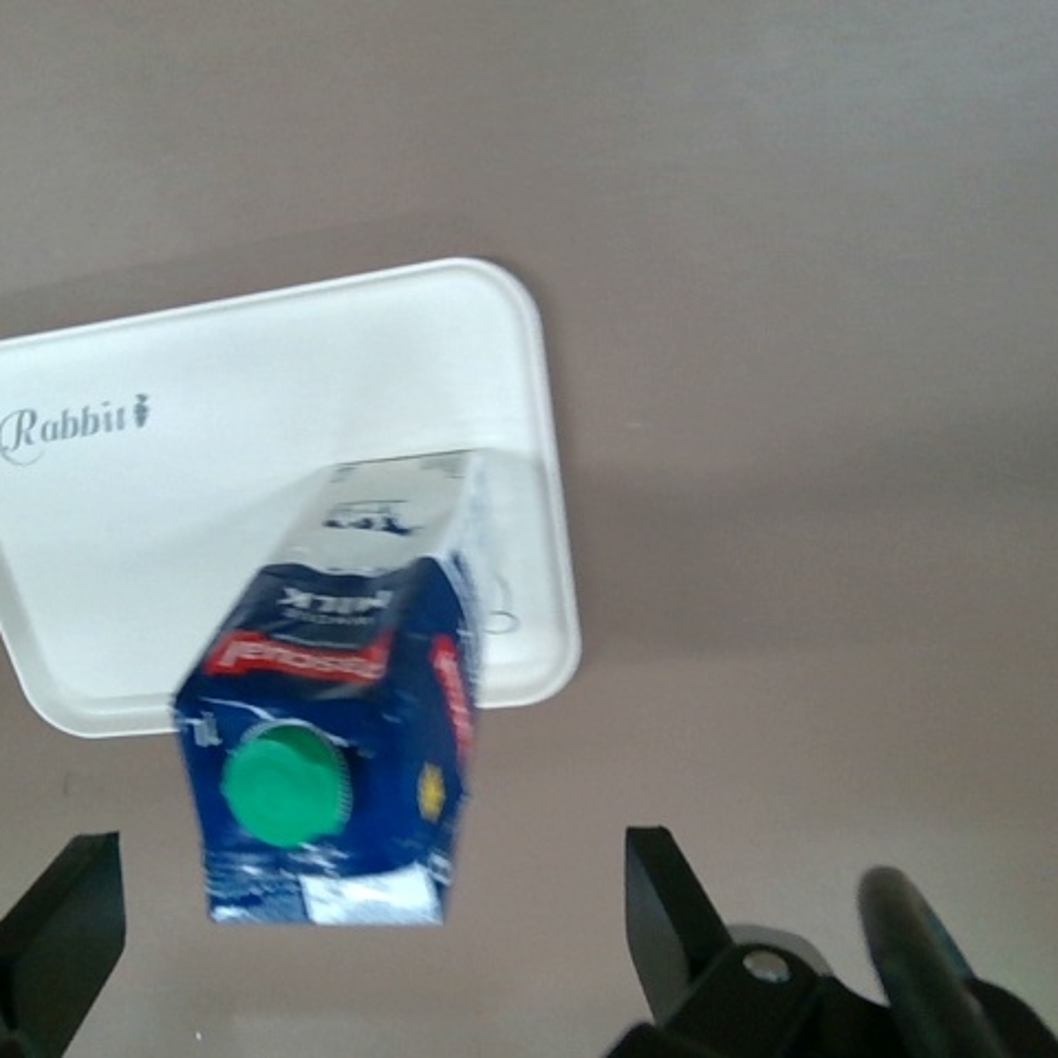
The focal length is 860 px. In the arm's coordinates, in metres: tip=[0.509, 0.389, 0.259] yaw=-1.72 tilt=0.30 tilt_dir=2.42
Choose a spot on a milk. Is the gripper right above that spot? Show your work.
Milk: at (349, 728)
Where the gripper would land: (480, 500)
Offset right in the picture ≈ -0.019 m
Offset up in the picture ≈ -0.013 m
Picture right, in the arm's axes = (cos(yaw), sin(yaw)) = (cos(-1.72), sin(-1.72)) = (-0.149, -0.989)
Picture up, in the arm's axes = (-sin(yaw), cos(yaw)) = (0.989, -0.149)
Move = offset right × picture right + offset up × picture up = -0.019 × (-0.149, -0.989) + (-0.013) × (0.989, -0.149) = (-0.010, 0.021) m
Target = tip + move = (0.509, 0.389) + (-0.010, 0.021) = (0.499, 0.410) m
Distance to move = √((-0.010)² + 0.021²) = 0.023 m
Lined up (within 0.02 m)? 0.023 ≥ 0.02, so no
